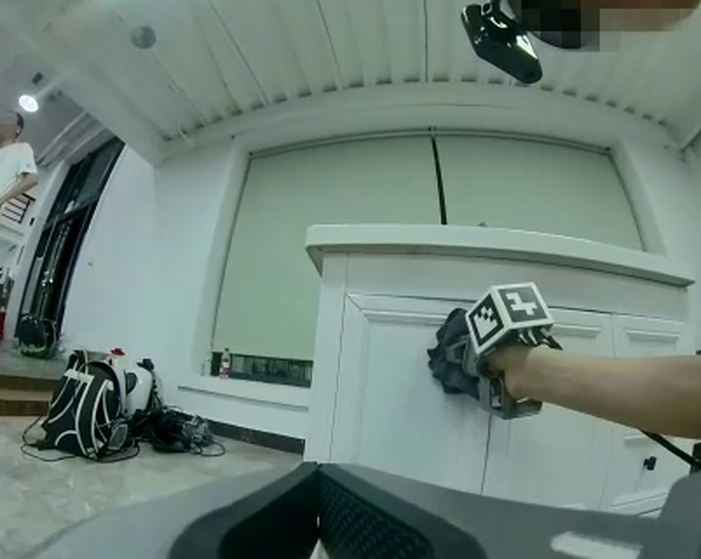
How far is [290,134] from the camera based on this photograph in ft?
7.63

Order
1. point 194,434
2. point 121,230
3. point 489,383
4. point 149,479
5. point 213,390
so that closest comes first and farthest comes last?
point 489,383, point 149,479, point 194,434, point 213,390, point 121,230

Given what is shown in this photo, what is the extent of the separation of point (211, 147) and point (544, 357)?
3.04m

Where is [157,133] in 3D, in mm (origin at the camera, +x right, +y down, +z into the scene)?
(-2012, -1731, 2343)

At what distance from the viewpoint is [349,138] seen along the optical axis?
7.534ft

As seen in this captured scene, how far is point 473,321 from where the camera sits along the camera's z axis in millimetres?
339

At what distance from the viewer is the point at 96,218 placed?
8.201 feet

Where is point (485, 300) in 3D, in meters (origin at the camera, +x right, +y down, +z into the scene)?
(0.172, 0.022, 0.323)

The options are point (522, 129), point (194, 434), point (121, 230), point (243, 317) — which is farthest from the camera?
point (121, 230)

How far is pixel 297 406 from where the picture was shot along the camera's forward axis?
1375 mm

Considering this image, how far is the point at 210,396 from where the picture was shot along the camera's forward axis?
4.772ft

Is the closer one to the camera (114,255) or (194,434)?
(194,434)

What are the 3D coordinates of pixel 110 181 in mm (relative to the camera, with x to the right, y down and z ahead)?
(-3152, -1523, 2714)

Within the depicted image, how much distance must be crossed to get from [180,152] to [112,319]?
191.3cm

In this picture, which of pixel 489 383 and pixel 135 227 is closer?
pixel 489 383

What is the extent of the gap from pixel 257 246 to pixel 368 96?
1570mm

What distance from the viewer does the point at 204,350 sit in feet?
5.56

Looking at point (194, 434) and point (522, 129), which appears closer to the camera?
point (194, 434)

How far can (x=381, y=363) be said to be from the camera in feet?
1.51

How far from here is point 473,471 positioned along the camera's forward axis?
0.37 m

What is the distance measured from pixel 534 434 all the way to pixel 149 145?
11.865 feet

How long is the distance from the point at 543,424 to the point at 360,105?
2401mm

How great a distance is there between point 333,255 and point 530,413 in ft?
1.41
